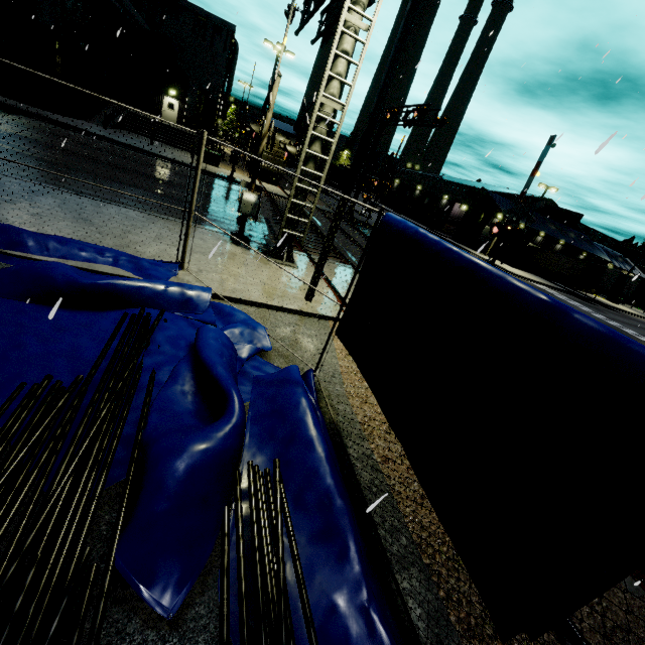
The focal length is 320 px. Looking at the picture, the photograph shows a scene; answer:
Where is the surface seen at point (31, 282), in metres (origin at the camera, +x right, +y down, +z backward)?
(-4.64, -0.64, -5.14)

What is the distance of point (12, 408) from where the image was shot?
356 cm

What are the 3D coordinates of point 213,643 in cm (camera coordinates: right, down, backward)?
(-86, 252, -254)

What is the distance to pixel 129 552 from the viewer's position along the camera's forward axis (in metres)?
2.67

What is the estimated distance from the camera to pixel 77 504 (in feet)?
9.36

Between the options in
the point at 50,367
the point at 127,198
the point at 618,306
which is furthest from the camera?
the point at 618,306

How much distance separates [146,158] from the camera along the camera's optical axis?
21.3 metres

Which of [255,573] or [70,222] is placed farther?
[70,222]

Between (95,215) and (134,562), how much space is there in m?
9.38

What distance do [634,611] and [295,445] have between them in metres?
4.53

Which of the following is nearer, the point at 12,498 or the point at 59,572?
the point at 59,572

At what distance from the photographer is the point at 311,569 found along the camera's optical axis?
313 centimetres

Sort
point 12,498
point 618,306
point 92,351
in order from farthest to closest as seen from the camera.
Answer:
1. point 618,306
2. point 92,351
3. point 12,498

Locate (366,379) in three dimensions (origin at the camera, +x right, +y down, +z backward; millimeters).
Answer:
(567, 736, -4168)

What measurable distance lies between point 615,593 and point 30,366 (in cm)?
789

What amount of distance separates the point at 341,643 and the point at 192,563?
4.66 feet

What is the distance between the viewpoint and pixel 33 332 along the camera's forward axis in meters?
4.61

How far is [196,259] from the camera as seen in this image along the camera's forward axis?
872cm

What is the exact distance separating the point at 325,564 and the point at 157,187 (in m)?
17.0

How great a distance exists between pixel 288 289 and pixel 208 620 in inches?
287

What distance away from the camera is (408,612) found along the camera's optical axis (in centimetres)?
302

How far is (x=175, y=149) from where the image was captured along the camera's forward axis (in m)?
29.3

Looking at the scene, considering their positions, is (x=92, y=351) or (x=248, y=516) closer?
(x=248, y=516)
